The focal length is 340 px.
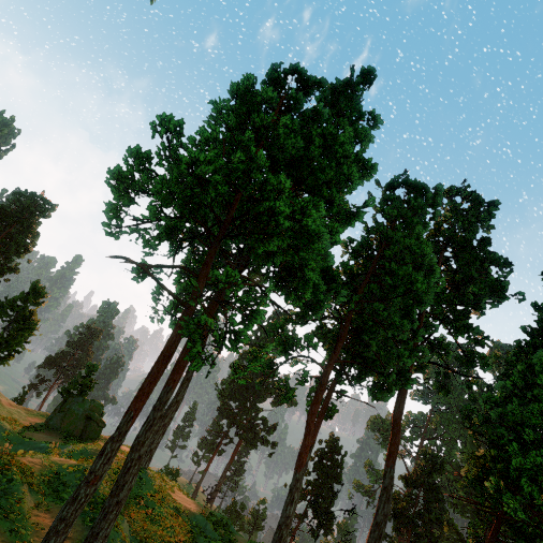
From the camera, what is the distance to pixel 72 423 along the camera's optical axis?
2985cm

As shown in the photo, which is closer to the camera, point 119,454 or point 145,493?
point 145,493

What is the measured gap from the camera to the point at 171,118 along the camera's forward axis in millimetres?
10948

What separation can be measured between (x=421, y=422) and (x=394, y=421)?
58.6 m

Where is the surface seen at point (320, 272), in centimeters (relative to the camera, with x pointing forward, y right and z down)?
(2076, 295, 0)

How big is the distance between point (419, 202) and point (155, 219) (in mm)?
20253

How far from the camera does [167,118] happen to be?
35.9 feet

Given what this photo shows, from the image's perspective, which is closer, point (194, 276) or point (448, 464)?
point (194, 276)

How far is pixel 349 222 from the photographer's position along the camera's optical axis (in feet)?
62.4

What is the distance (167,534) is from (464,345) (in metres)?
75.2

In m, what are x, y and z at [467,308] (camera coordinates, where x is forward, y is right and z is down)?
(33.77, 19.19, 3.58)

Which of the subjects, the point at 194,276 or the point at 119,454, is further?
the point at 119,454

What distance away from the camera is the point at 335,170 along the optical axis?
62.8ft

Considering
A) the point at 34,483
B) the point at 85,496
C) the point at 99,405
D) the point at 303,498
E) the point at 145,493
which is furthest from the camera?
the point at 303,498

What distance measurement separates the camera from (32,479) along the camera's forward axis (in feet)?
55.5

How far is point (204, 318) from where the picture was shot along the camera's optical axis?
395 inches

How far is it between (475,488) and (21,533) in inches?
936

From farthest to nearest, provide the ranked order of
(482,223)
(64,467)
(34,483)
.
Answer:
(482,223) > (64,467) > (34,483)

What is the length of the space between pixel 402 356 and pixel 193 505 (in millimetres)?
19190

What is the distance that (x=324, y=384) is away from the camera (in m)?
21.3

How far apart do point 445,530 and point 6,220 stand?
8667cm

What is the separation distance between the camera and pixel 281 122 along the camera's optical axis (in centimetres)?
1459

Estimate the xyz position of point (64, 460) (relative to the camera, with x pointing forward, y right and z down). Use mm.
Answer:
(19744, -11987, 10967)
